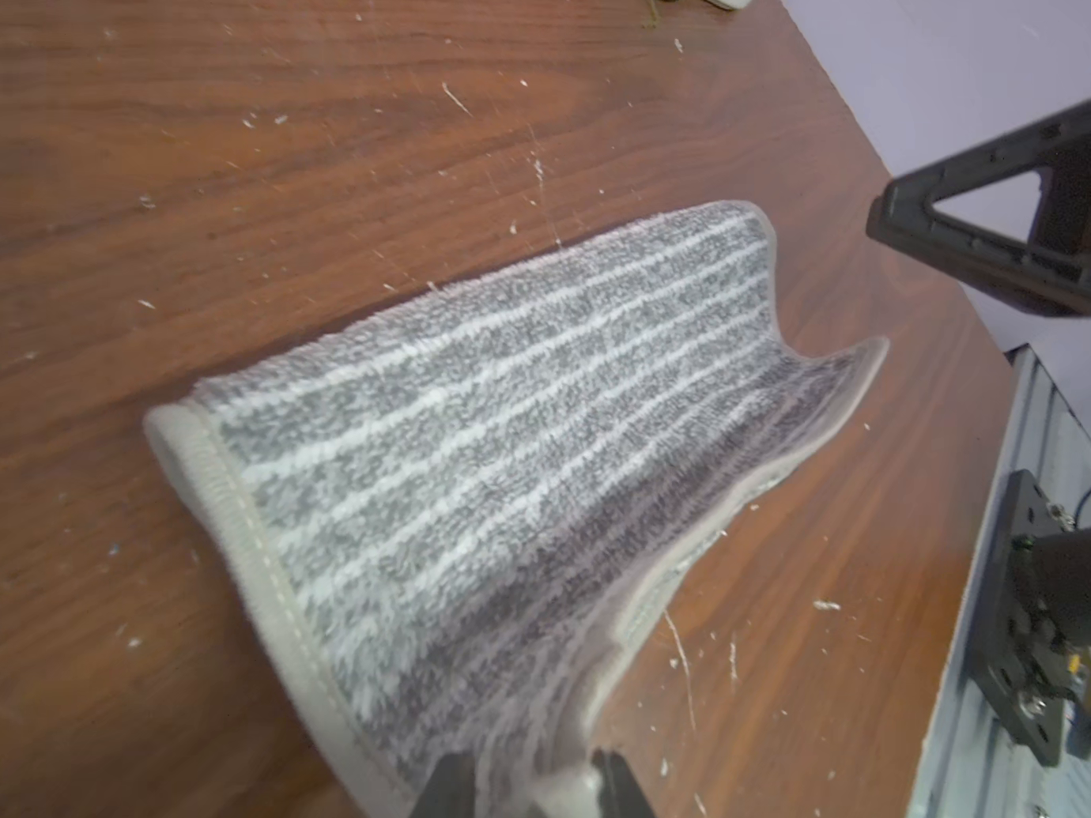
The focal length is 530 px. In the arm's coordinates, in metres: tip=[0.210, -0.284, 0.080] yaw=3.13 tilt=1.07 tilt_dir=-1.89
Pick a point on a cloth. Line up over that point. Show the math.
Cloth: pixel (507, 455)
Where the gripper would land: (484, 747)
Error right in the image ≈ 0.012 m
Error up in the image ≈ 0.074 m
Image right, in the arm's axes = (cos(yaw), sin(yaw)) = (cos(3.13), sin(3.13)) = (-1.000, 0.012)
Image up, in the arm's axes = (-sin(yaw), cos(yaw)) = (-0.012, -1.000)
Move = error right * image right + error up * image up = 0.012 * (-1.000, 0.012) + 0.074 * (-0.012, -1.000) = (-0.013, -0.074) m
New position = tip + move = (0.210, -0.284) + (-0.013, -0.074) = (0.197, -0.358) m
Distance to move = sqrt((-0.013)^2 + (-0.074)^2) = 0.075 m
Lined up before moving (within 0.02 m)? 0.075 >= 0.02, so no
